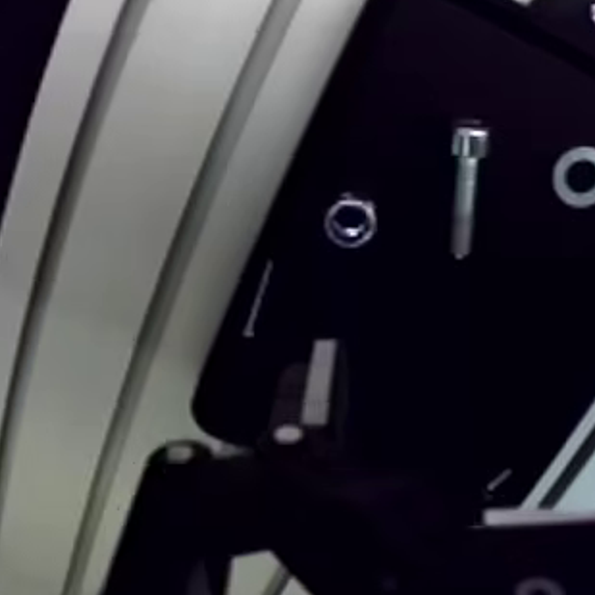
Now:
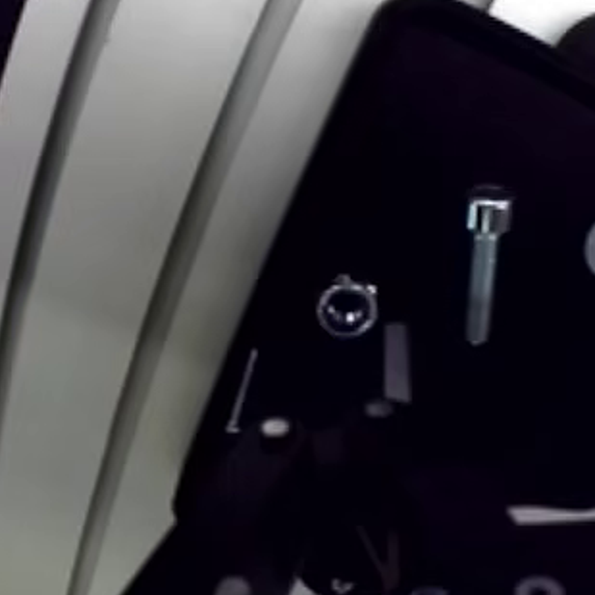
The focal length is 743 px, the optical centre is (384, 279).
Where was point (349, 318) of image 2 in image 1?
[352, 232]
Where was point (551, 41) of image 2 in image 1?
[524, 1]
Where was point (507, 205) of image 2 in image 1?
[484, 134]
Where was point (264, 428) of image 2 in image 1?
on the gripper
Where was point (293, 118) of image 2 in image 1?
[309, 62]
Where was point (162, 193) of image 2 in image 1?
[196, 124]
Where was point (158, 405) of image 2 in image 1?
[184, 314]
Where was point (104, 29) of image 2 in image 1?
out of view
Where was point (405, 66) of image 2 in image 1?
[402, 19]
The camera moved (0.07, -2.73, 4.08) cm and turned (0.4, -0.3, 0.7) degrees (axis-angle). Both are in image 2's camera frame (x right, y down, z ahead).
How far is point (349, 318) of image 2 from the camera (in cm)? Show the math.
Same point in image 1: (352, 232)
Lens distortion: small
With the camera's turn undone = (352, 232) rotated by (-0.4, 0.3, -0.7) degrees = (355, 238)
Shift in y = 238 - 318 = -80 px
Pixels from centre = 238 - 279 = -41 px
Depth = (focal length · move down - pixels from centre · move ahead) / shift = (743 · (-2.73) - (-41) · 4.08) / (-80) = (-2028.39 - (-167.28)) / (-80) = -1861.11 / (-80) = 23.3 cm
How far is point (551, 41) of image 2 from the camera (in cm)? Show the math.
Same point in image 1: (524, 1)
Lens distortion: too large to triangulate
Estimated depth ≈ 20.7 cm
